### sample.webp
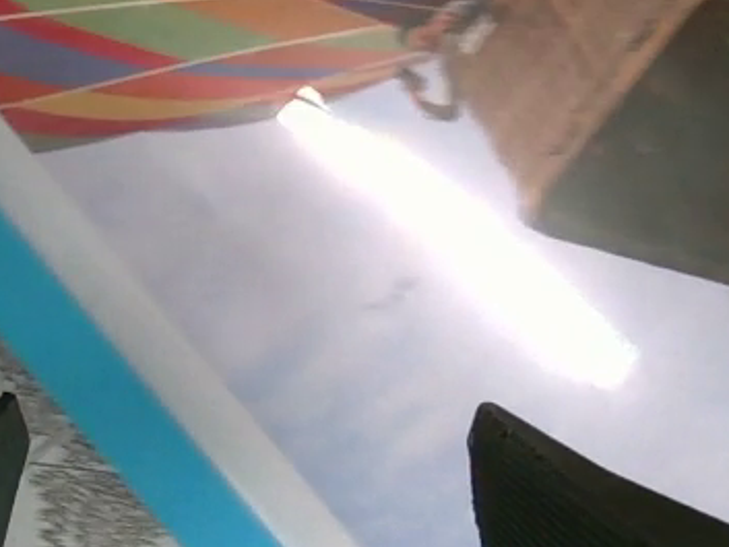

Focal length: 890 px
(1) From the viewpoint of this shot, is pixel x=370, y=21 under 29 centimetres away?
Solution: Yes
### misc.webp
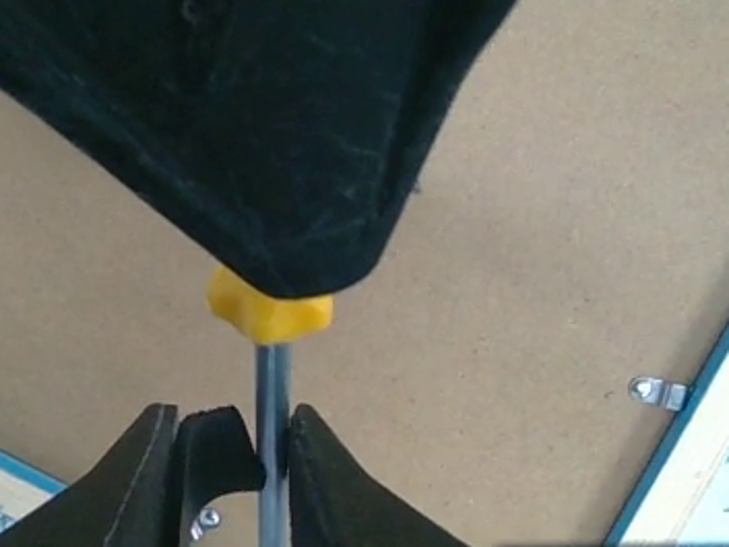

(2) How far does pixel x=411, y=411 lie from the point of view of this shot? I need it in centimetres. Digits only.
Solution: 28.5
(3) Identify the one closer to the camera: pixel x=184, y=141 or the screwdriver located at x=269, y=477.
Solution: pixel x=184, y=141
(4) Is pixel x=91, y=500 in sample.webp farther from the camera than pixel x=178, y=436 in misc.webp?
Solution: Yes
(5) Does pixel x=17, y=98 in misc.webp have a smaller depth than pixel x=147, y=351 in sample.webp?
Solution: Yes
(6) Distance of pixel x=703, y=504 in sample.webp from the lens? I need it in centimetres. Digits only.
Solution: 26.0
